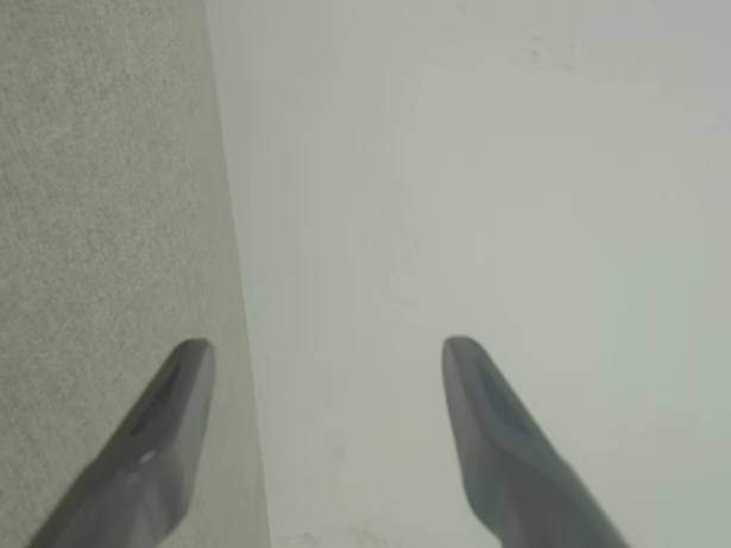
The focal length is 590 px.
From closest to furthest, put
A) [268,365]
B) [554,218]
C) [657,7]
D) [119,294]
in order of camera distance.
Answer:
[119,294] < [657,7] < [554,218] < [268,365]

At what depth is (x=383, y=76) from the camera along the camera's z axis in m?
0.56

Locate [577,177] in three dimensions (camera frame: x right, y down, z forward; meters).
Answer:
(0.210, -0.095, 0.590)

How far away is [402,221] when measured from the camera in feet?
2.05

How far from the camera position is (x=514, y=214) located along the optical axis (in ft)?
2.01

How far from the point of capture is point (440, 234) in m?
0.63

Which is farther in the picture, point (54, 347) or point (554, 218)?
point (554, 218)

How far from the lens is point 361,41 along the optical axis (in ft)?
1.78

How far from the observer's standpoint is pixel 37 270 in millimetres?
175

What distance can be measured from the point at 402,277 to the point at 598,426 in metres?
0.33

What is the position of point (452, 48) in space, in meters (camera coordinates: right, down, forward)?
(0.078, -0.204, 0.541)

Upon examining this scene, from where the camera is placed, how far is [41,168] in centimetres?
17.6

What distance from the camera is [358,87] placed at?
563mm

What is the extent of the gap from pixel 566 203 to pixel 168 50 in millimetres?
450

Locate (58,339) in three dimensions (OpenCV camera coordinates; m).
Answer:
(-0.100, 0.021, 0.185)

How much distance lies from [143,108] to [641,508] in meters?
0.84

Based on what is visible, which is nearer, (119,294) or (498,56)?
(119,294)

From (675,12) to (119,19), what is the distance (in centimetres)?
48.2

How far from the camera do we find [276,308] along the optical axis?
69.0 cm

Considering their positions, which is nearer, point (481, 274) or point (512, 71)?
point (512, 71)

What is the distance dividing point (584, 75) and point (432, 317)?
0.971 ft

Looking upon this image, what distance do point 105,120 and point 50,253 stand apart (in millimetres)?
58

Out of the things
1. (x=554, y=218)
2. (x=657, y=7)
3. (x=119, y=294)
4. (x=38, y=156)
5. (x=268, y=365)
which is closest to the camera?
(x=38, y=156)
